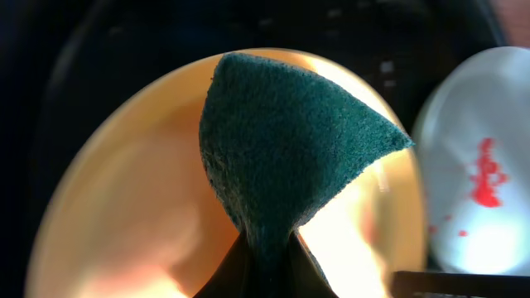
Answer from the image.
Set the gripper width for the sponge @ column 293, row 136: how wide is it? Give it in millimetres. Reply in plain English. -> The width across the sponge @ column 293, row 136 works out to 50 mm.
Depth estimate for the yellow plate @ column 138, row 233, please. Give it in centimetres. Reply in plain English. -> The yellow plate @ column 138, row 233 appears at a camera distance of 11.4 cm.
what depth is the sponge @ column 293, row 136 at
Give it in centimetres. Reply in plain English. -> The distance from the camera to the sponge @ column 293, row 136 is 7.7 cm.
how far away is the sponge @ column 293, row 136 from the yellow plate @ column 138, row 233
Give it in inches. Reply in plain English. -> The Euclidean distance from the yellow plate @ column 138, row 233 to the sponge @ column 293, row 136 measures 3.2 in.
